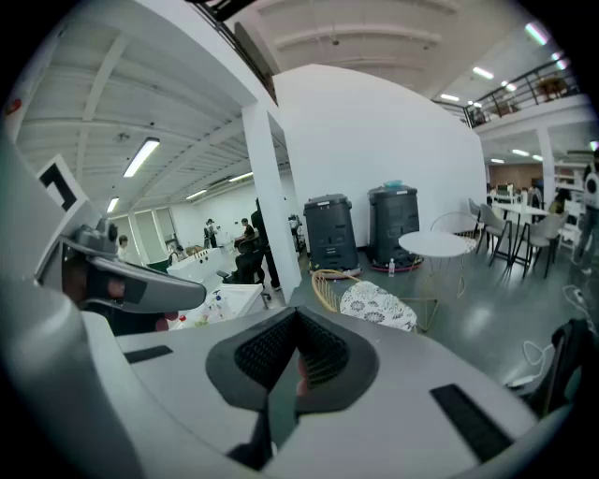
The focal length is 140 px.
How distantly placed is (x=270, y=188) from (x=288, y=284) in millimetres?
1256

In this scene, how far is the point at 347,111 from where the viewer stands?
176.9 cm

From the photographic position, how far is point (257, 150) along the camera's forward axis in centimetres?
148.2

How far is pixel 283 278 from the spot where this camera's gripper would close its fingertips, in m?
1.82

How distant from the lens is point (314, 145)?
2103mm

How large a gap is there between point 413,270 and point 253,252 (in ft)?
6.75

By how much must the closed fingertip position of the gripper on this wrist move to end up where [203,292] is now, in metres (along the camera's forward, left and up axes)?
(0.011, 0.088, 0.000)

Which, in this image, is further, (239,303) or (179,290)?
(239,303)

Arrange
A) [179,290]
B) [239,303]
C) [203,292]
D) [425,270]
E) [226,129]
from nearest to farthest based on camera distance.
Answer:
1. [179,290]
2. [203,292]
3. [239,303]
4. [425,270]
5. [226,129]

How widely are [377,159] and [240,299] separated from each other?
98.54 inches

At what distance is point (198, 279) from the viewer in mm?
3338

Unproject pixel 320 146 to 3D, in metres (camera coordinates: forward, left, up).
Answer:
(2.078, -0.333, 1.508)

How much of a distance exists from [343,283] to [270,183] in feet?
4.87

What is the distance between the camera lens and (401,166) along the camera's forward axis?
175.9 centimetres

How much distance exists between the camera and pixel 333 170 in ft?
6.97

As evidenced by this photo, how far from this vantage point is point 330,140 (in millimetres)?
2002

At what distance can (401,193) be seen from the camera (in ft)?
4.41

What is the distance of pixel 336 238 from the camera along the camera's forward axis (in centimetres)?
169.3

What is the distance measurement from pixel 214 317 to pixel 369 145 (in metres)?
2.75

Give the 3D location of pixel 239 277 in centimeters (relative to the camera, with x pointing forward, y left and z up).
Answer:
(179.2, 82.8, -53.4)

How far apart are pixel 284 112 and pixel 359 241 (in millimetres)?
2655

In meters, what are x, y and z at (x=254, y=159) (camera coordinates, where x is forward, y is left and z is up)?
(1.520, 0.552, 0.939)

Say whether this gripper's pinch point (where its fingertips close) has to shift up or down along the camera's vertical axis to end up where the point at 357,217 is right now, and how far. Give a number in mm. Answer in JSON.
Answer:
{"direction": "up", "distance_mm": 383}

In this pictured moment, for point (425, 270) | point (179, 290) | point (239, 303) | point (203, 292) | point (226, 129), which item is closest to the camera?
point (179, 290)

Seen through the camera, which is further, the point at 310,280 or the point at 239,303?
the point at 310,280

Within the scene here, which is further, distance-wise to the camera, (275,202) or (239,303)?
(275,202)

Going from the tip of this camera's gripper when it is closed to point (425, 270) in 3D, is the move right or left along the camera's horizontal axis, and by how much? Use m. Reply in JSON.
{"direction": "right", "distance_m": 1.550}
